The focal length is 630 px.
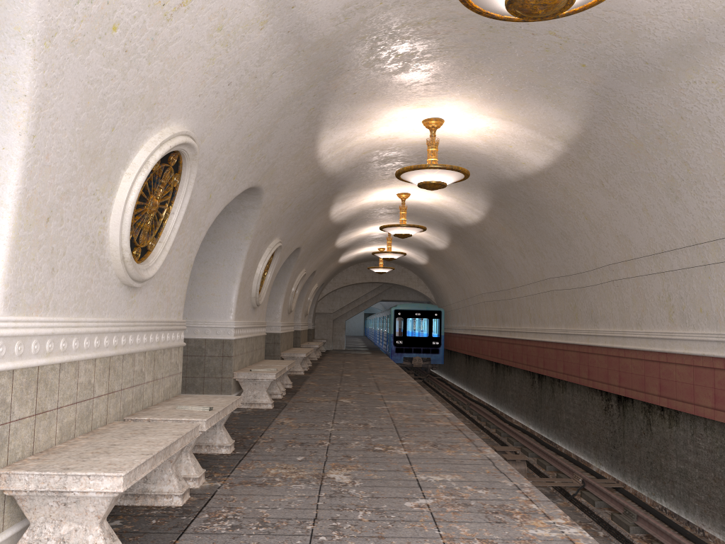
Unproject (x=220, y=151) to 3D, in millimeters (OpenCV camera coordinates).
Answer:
(-1274, -1084, 5636)

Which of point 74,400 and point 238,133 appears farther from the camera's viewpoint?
point 238,133

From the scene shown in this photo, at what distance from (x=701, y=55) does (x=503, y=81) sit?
2.27 m

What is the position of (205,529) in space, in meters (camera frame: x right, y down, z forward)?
(-0.93, 1.52, 3.72)

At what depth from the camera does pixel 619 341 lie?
9111 millimetres

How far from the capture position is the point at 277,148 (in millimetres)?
7021

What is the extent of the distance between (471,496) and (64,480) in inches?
110

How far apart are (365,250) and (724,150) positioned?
58.1ft

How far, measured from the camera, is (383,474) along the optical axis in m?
5.16

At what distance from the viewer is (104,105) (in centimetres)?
348

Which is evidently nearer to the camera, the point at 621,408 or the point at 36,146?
the point at 36,146

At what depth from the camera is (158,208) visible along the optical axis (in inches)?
204

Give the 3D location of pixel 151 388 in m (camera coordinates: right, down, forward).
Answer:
(-1.77, 0.98, 5.26)

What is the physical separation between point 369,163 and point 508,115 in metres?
3.00

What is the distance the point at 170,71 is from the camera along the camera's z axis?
396cm

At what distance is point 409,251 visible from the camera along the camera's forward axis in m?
22.4

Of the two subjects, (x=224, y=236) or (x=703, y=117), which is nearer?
(x=703, y=117)

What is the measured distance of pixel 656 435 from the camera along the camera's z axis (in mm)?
8195

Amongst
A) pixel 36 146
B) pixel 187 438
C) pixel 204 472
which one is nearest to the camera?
pixel 36 146

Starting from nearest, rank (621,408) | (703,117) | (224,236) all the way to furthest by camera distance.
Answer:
(703,117)
(224,236)
(621,408)

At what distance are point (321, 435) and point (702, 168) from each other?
476 cm

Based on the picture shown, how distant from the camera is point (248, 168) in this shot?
264 inches

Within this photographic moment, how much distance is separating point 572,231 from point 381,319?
23293 millimetres
